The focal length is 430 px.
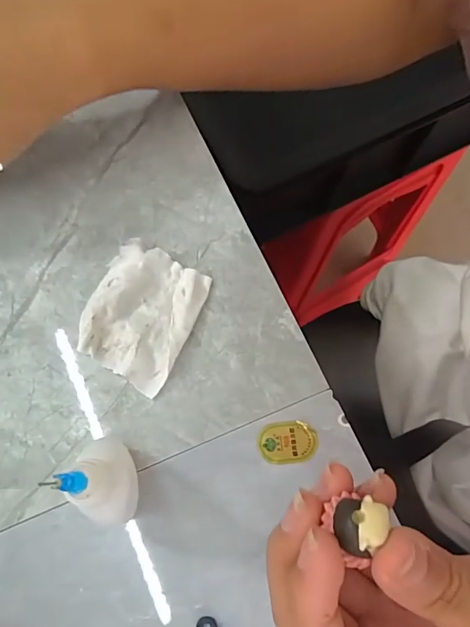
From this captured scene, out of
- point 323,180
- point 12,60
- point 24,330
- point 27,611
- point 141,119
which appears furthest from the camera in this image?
point 323,180

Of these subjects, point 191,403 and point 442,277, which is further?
point 442,277

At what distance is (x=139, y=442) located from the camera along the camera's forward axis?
186 mm

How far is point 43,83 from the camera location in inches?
7.50

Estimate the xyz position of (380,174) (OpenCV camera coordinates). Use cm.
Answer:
(15.6, -14.4, 52.7)

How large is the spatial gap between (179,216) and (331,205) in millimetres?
324

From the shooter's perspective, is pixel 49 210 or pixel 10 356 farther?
pixel 49 210

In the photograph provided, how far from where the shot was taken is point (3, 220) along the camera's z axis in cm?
22.4

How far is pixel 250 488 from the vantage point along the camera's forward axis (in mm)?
183

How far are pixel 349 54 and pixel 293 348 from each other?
0.554 ft

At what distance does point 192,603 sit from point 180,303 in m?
0.135

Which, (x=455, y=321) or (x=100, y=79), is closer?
(x=100, y=79)

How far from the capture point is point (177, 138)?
0.831ft

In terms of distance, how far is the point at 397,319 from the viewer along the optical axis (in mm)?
377

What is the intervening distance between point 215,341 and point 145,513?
0.087 meters

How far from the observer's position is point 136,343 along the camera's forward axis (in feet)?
0.648

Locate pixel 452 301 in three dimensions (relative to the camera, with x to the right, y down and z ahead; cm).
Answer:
(17.1, -0.4, 36.6)

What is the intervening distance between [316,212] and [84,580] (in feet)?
1.448

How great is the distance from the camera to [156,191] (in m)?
0.239

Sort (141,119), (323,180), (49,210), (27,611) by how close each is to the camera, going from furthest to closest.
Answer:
1. (323,180)
2. (141,119)
3. (49,210)
4. (27,611)

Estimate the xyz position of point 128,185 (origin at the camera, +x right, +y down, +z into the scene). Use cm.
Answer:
(-5.8, -6.5, 23.9)

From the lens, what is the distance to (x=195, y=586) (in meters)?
0.165

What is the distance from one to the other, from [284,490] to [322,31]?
0.759 ft
